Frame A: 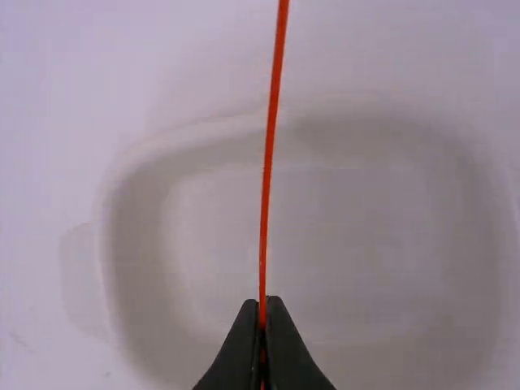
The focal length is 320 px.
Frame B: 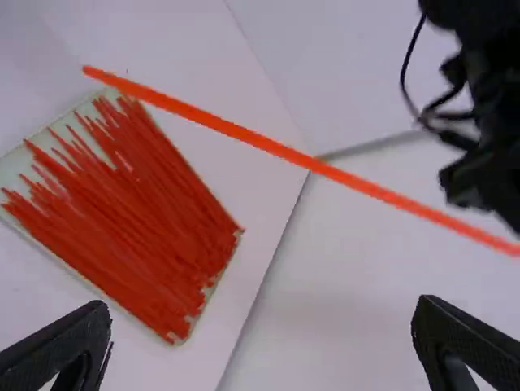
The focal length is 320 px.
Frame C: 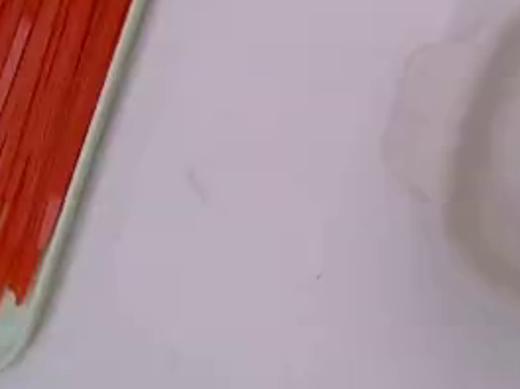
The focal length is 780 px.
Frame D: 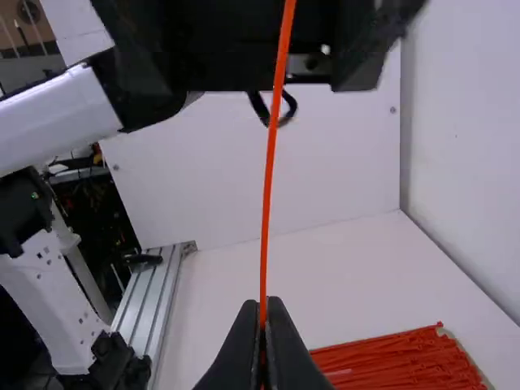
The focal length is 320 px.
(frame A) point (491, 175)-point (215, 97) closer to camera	Point (491, 175)
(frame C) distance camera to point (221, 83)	37.3 cm
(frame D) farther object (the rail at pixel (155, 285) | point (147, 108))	The rail at pixel (155, 285)
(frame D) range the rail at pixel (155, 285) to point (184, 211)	21.0 cm
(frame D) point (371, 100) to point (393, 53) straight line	11.8 cm
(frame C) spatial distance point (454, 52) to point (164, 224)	15.9 cm
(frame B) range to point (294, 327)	62.4 cm
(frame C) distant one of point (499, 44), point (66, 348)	Point (66, 348)
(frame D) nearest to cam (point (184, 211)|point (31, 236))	Point (31, 236)
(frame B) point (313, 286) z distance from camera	67.3 cm
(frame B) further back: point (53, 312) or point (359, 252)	Point (359, 252)
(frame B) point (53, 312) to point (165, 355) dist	18.8 cm
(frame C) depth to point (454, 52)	30.4 cm
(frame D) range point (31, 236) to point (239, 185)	56.2 cm
